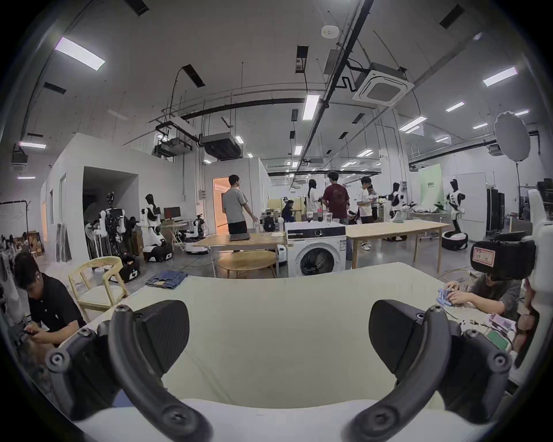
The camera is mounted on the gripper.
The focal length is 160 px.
Input: depth from camera for point (x=342, y=246)
Output: That's 1.52 meters.
Input: Estimate depth: point (x=292, y=344).
Output: About 0.49 meters from the camera.
Input: Can you tell if point (x=144, y=268) is more than 1 meter away from the camera? Write 1 for yes and 0 for no.
Output: 1
